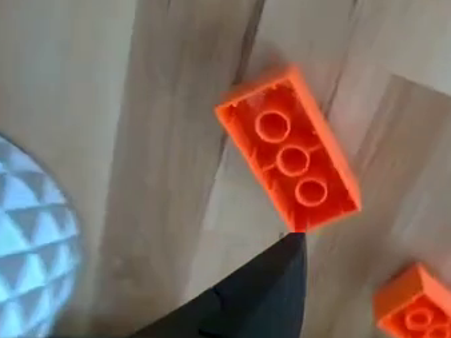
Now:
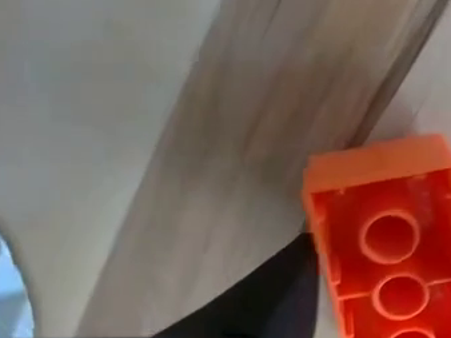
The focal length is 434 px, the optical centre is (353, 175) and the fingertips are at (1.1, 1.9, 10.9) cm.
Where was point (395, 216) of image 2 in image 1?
[272, 113]
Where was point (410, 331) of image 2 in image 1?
[307, 182]
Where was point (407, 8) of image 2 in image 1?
out of view
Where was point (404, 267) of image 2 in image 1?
[289, 142]
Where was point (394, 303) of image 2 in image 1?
[291, 166]
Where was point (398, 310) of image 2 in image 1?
[295, 170]
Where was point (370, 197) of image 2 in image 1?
[253, 105]
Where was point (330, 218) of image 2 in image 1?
[234, 121]
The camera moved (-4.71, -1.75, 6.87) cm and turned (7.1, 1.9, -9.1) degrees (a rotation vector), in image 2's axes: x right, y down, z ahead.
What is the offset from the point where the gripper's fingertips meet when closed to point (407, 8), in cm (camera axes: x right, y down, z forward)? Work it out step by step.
Match in image 1: out of view, so can't triangulate
Estimated depth ~ 9.5 cm
Right of the camera = (x - centre x) * depth / focal length = (407 - 353) * 9.5 / 434 = 1.2 cm
Down from the camera = (y - centre y) * depth / focal length = (8 - 175) * 9.5 / 434 = -3.7 cm
Offset = (right, down, depth) - fingertips = (1.2, -3.7, 9.5) - (1.1, 1.9, 10.9) = (0.1, -5.6, -1.4) cm
Between the fingers? no
